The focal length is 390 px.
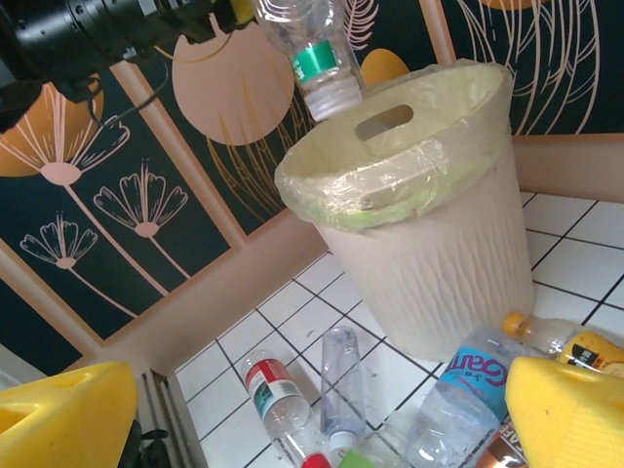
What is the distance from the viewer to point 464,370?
1.295 ft

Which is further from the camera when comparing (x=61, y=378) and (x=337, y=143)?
(x=337, y=143)

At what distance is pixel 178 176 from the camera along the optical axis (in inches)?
29.71

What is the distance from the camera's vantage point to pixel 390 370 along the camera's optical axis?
525 millimetres

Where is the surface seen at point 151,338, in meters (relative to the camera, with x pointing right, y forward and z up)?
(-0.330, 0.789, -0.207)

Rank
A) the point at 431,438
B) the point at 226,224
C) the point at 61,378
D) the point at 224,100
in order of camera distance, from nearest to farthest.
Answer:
the point at 61,378, the point at 431,438, the point at 224,100, the point at 226,224

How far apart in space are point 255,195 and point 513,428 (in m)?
0.641

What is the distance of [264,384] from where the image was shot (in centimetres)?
52.0

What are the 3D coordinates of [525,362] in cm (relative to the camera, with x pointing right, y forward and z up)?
(4.8, 8.5, -2.8)

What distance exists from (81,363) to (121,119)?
467mm

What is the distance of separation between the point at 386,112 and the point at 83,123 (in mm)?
512

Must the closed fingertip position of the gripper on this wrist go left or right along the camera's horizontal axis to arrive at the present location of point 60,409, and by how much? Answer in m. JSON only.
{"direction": "left", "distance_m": 0.047}

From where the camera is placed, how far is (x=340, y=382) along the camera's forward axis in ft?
1.644

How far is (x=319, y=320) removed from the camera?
683 millimetres

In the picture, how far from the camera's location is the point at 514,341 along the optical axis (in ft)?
1.392

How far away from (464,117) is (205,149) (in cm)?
56.4

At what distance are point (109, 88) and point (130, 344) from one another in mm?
488

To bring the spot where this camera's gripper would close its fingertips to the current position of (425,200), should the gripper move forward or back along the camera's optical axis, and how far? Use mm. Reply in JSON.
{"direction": "forward", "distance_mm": 242}

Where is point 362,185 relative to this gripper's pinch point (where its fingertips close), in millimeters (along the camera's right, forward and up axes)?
(43, 251, 81)

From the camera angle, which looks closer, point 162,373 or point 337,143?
point 337,143

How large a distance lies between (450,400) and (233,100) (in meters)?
0.663

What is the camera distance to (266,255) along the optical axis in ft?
2.891

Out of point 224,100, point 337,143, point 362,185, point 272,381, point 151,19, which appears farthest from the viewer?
point 224,100

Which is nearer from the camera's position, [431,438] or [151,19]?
[151,19]

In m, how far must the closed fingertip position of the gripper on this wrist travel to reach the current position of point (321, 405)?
0.443

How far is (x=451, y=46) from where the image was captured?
653mm

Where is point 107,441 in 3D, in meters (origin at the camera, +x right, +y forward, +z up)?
(-0.044, 0.082, -0.044)
